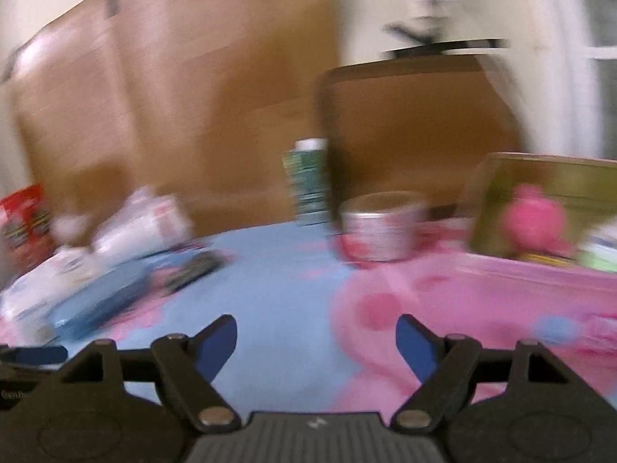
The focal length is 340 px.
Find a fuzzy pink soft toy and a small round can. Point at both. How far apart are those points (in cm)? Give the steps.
Fuzzy pink soft toy: pixel (535, 221), depth ~ 27.5 cm
Small round can: pixel (381, 223), depth ~ 34.9 cm
Offset across the image ~ 14.6 cm
Depth offset = 34.9 - 27.5 = 7.4 cm
Total distance = sqrt(offset across the image**2 + depth offset**2) = sqrt(14.6**2 + 7.4**2) = 16.4 cm
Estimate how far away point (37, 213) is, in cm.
49.4
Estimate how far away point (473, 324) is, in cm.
21.1
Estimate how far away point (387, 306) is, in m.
0.28
